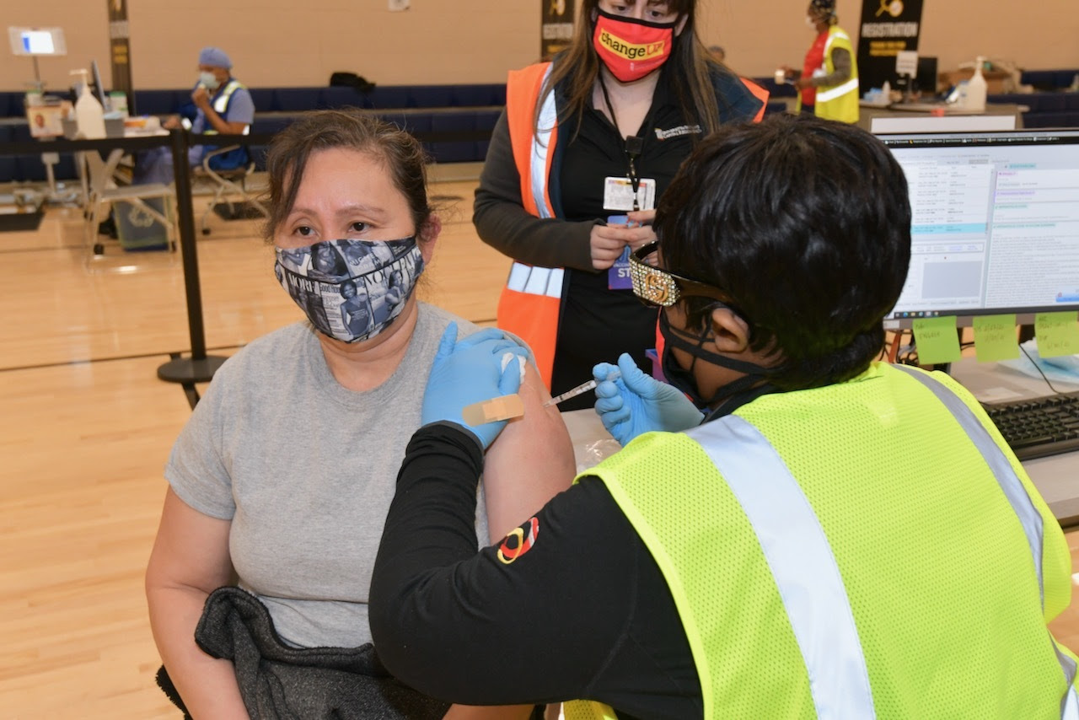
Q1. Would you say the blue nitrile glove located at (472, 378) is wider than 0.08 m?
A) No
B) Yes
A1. B

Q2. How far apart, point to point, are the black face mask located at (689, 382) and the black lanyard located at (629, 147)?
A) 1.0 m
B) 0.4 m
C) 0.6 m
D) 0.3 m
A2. A

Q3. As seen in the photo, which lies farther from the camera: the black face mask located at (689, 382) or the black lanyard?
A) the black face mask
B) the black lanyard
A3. B

